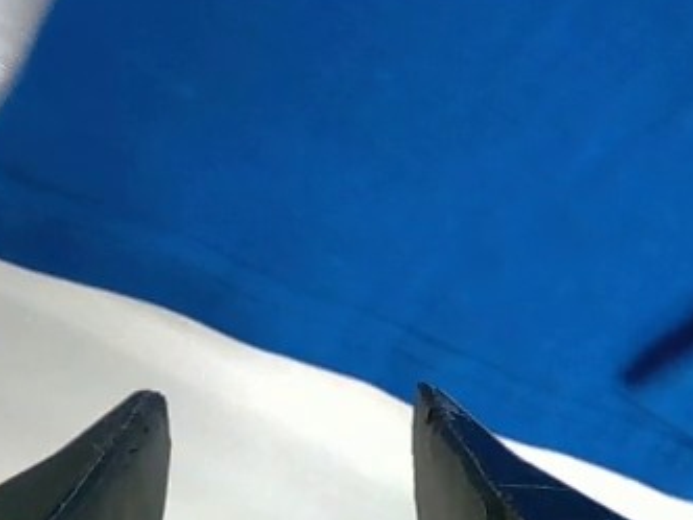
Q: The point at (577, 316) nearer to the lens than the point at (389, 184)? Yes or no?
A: no
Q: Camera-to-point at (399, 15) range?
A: Depth: 17 cm.
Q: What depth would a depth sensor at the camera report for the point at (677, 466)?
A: It's 26 cm away.
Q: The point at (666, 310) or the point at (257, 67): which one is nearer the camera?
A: That would be the point at (257, 67).
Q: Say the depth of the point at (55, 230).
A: Roughly 18 cm from the viewpoint.
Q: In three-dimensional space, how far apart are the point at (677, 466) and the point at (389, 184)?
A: 14 cm or so.
